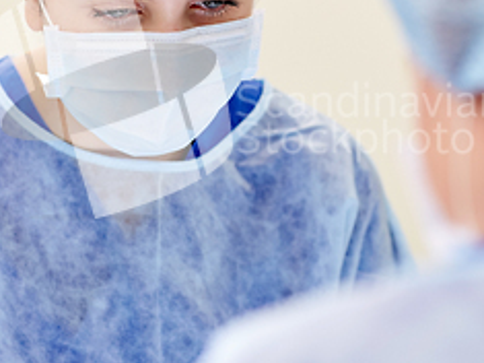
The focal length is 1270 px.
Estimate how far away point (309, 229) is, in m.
0.920
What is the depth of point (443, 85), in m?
0.615
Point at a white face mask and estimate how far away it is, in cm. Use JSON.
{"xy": [149, 81], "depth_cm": 87.9}
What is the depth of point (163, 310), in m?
0.887
